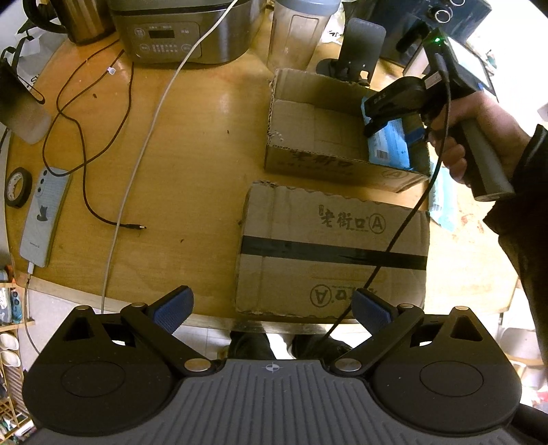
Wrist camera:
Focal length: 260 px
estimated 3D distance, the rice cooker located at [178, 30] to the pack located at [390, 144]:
319 millimetres
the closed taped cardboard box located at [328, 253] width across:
124 millimetres
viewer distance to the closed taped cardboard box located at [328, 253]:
243 millimetres
